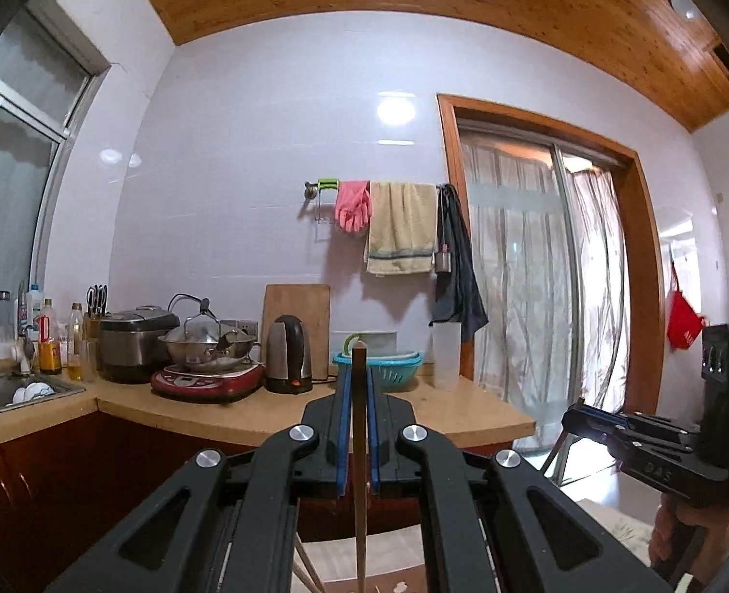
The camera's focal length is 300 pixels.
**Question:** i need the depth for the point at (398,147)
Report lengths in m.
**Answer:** Estimated at 1.178 metres.

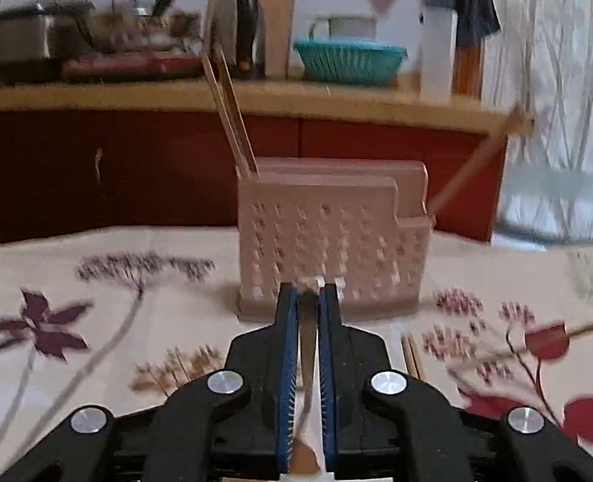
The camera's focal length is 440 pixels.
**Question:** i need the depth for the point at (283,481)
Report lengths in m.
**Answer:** Estimated at 0.246 metres.

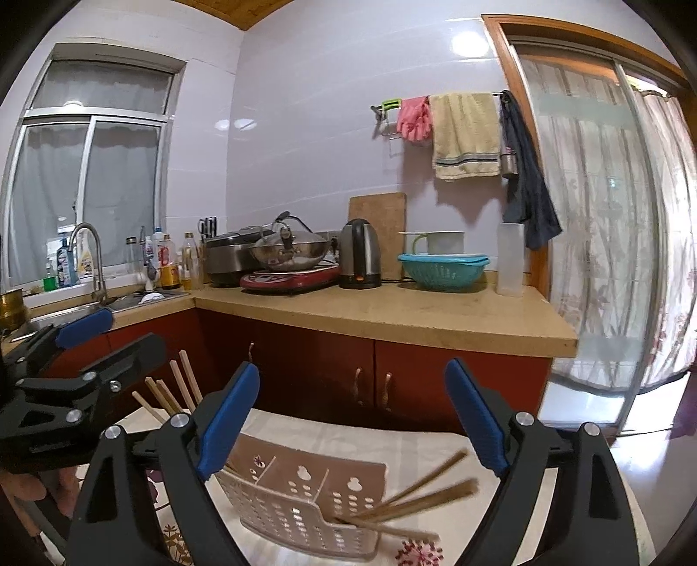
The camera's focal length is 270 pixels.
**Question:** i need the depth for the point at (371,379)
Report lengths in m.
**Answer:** Estimated at 0.572 metres.

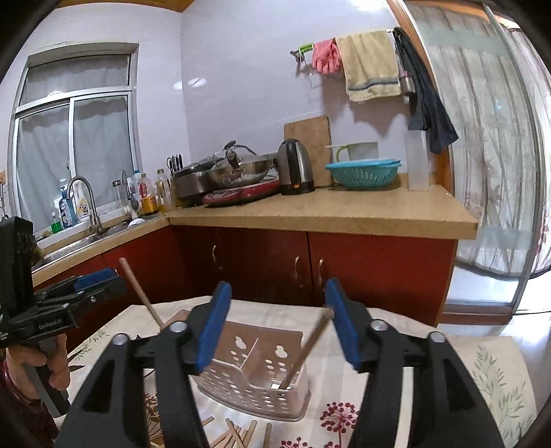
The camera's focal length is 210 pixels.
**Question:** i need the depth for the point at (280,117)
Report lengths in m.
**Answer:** Estimated at 1.038 metres.

